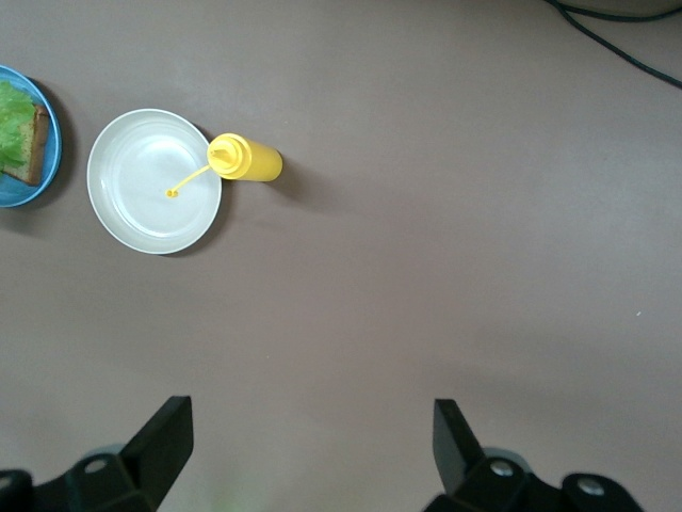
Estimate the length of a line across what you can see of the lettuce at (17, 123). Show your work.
True span ~ 10.4 cm
Endpoints: (17, 90), (17, 166)
Apparent span = 166 - 90 = 76 px
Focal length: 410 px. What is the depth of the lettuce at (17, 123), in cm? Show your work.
Distance from the camera = focal length * true span / apparent span = 410 * 10.4 / 76 = 56.1 cm
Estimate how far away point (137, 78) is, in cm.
57.2
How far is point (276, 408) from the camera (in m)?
0.62
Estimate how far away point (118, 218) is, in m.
0.59
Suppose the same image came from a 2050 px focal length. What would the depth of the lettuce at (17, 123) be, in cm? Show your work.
Distance from the camera = focal length * true span / apparent span = 2050 * 10.4 / 76 = 280.5 cm
